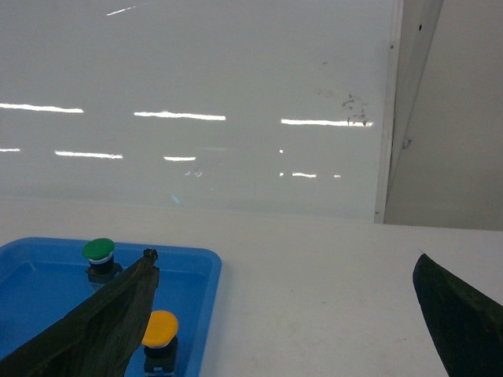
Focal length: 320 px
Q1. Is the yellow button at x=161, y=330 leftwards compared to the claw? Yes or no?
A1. Yes.

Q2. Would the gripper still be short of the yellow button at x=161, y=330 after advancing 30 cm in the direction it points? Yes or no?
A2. No.

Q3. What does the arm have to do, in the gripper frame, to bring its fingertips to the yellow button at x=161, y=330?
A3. Left: 10.3 cm, then down: 19.1 cm, then forward: 11.8 cm.

